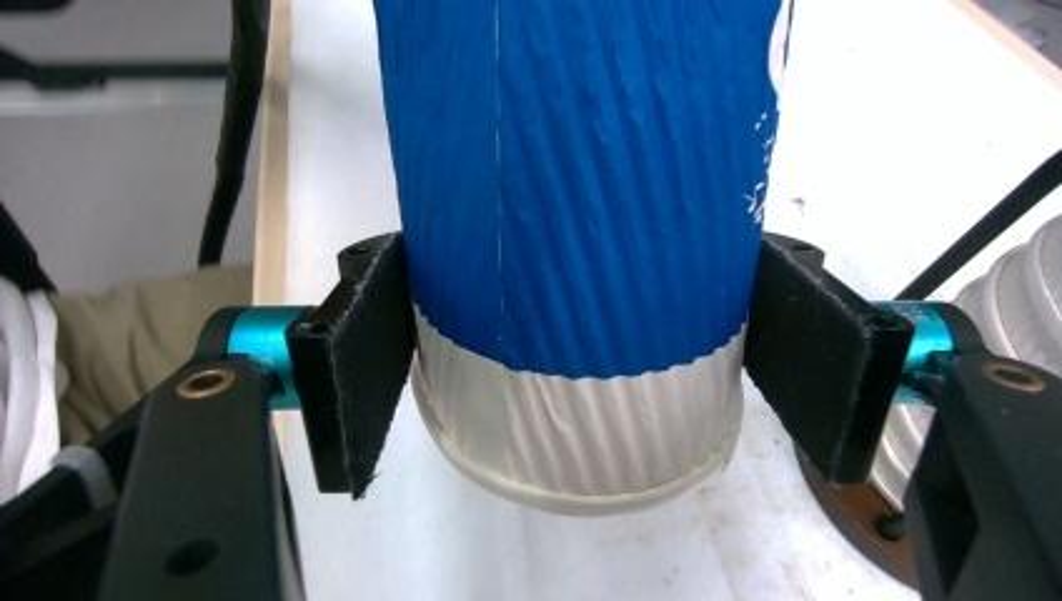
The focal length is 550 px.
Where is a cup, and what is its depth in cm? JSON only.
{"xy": [582, 251], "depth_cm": 7.5}
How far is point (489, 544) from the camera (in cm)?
18.2
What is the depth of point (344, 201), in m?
0.263
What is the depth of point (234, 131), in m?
0.312
